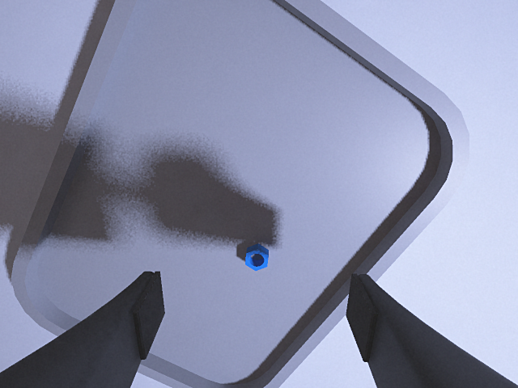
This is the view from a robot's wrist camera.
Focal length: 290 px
Looking at the image, is the point at (294,3) situated on the gripper's left or right?
1. right 2. left
1

how far forward must the claw go to be level with the tray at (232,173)
1. 0.03 meters 2. 0.02 meters
1

From the wrist camera view, how far is the nut from the fingertips?
1. 0.02 meters 2. 0.06 meters 3. 0.12 meters 4. 0.03 meters
4

Robot, how far are your fingertips from the point at (397,75)?
1. 0.09 meters 2. 0.18 meters 3. 0.02 meters 4. 0.04 meters
1

from the fingertips, is the point at (429,131) under 0.05 meters away
1. Yes 2. No
2

Compute the x-y correction (gripper frame, no approach) needed to point the gripper at the tray.
1. 0.01 meters left, 0.03 meters up 2. 0.01 meters left, 0.03 meters down
1

In the wrist cam, what up/down offset separates the end effector's pointing axis from the point at (294,3)?
1. 0.09 meters up 2. 0.09 meters down
1

